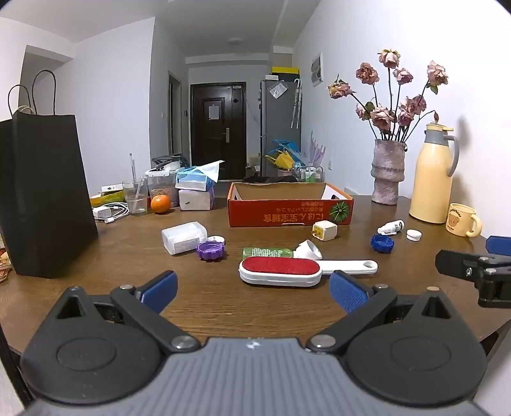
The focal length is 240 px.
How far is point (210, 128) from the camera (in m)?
4.76
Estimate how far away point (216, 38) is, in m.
3.26
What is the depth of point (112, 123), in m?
2.54
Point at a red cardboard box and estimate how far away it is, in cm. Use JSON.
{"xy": [300, 203], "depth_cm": 58.6}
